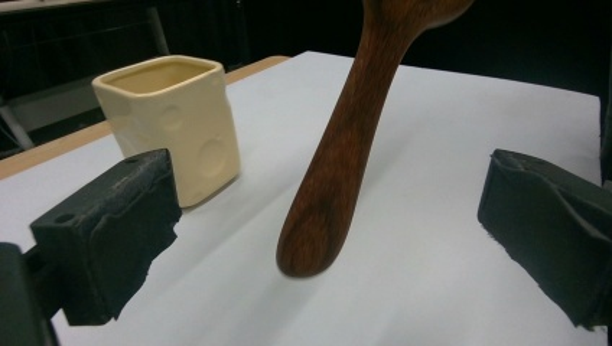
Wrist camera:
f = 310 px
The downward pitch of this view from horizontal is 36°.
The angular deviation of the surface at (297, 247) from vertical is 21°.
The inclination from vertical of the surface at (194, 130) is 1°.
